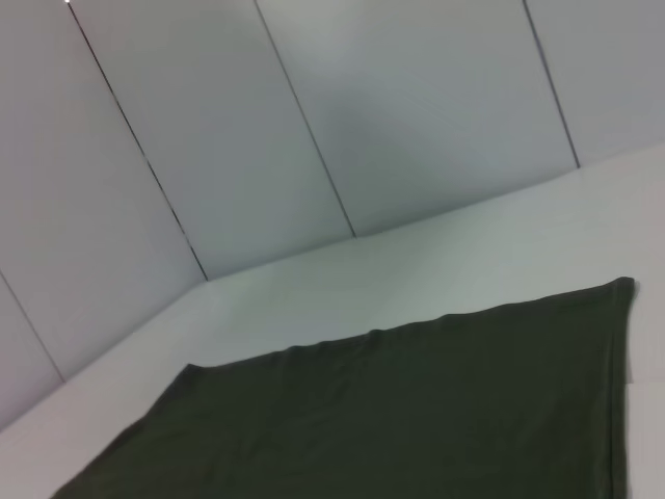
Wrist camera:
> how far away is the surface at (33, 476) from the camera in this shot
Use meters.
Estimated at 0.705m.
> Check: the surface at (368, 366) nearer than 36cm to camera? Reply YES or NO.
NO
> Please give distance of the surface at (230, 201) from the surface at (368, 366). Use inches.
It comes to 27.9in.
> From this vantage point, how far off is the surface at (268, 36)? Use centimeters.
It's roughly 105.9cm from the lens.
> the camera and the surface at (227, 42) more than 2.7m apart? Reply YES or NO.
NO
